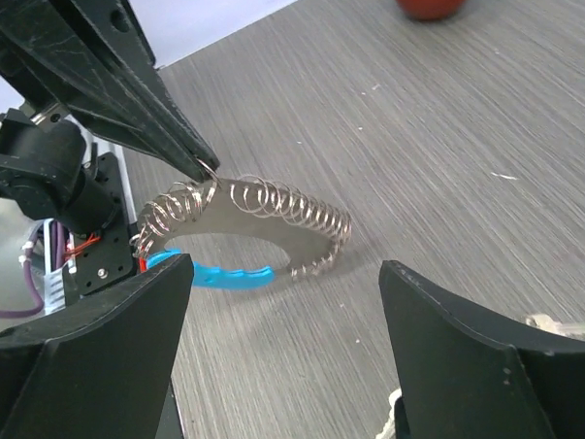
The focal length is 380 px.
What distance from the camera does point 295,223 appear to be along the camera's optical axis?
0.26 meters

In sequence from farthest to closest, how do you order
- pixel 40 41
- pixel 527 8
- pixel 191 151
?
pixel 527 8
pixel 191 151
pixel 40 41

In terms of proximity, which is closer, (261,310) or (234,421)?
(234,421)

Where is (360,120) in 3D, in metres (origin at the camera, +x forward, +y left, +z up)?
(0.445, -0.079, 0.115)

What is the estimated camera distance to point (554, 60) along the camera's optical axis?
1.375 feet

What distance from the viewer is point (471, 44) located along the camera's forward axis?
1.512 ft

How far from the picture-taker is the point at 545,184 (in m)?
0.35

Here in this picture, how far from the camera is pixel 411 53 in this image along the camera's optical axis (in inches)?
18.79

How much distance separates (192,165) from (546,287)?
0.30m

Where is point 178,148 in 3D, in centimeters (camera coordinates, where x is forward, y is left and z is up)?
(19.3, 5.8, 3.6)

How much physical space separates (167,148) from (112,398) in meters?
0.13

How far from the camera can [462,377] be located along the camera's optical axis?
0.08 metres

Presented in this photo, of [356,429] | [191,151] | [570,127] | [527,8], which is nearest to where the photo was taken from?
[191,151]

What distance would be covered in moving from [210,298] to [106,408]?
0.30m

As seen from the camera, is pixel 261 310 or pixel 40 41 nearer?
pixel 40 41

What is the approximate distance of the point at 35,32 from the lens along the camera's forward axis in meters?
0.15

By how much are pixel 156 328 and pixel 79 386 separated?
0.04 meters

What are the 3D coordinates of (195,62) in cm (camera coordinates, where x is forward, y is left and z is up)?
(58.1, 14.9, 24.0)

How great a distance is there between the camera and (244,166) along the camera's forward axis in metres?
0.46

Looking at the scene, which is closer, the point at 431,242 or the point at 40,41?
the point at 40,41

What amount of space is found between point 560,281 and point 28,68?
38.8 cm

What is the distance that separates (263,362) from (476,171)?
0.907 ft

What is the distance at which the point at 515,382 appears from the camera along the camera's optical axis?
60mm
